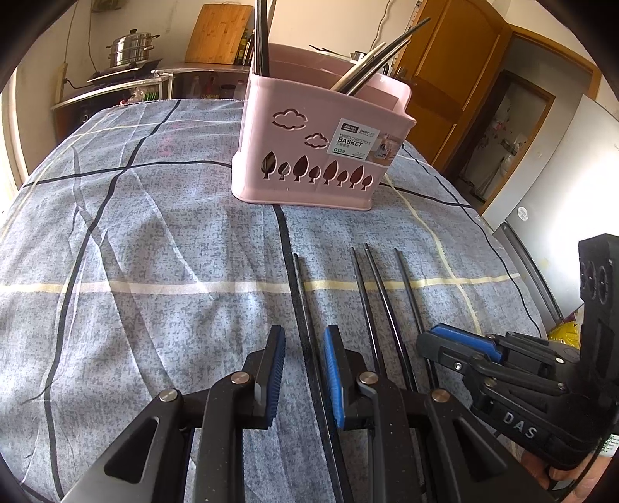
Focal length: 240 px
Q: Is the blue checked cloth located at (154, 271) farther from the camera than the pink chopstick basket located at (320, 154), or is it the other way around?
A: pink chopstick basket
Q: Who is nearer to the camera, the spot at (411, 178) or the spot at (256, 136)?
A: spot at (256, 136)
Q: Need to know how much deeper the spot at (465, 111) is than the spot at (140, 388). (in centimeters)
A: 104.6
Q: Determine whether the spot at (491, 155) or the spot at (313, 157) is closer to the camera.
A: spot at (313, 157)
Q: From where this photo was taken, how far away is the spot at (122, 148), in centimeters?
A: 20.3
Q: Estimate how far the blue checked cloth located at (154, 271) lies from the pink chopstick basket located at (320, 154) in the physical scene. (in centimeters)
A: 15.6
